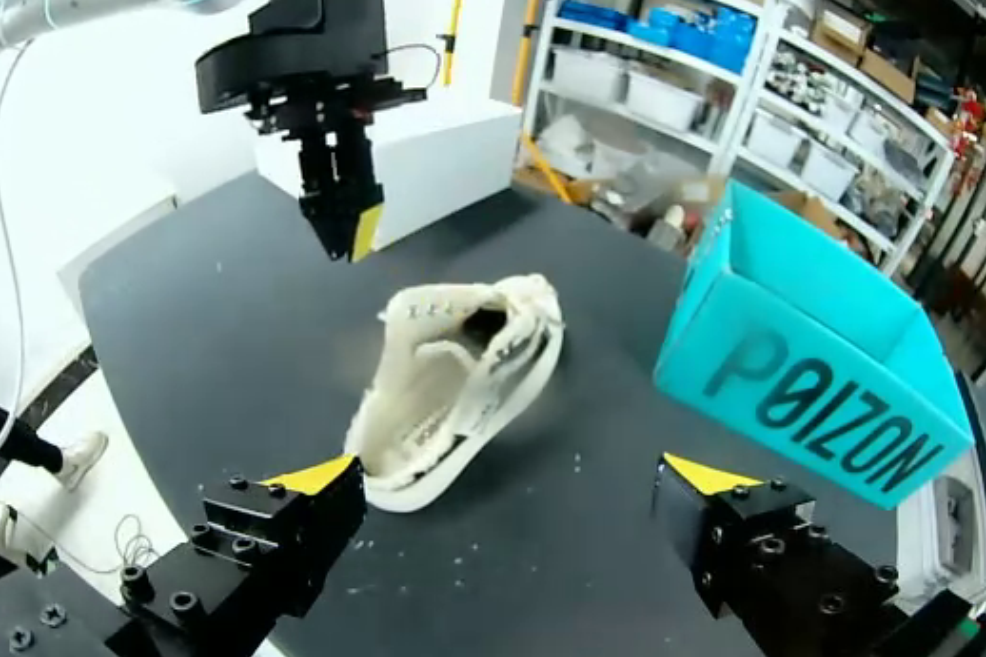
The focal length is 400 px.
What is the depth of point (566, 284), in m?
0.498
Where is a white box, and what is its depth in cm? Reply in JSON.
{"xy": [771, 138], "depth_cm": 158.6}
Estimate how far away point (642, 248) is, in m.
0.596
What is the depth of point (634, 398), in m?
0.386
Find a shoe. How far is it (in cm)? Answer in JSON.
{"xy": [480, 379], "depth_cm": 28.3}
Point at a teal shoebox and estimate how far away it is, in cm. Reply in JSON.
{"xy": [798, 345], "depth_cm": 28.6}
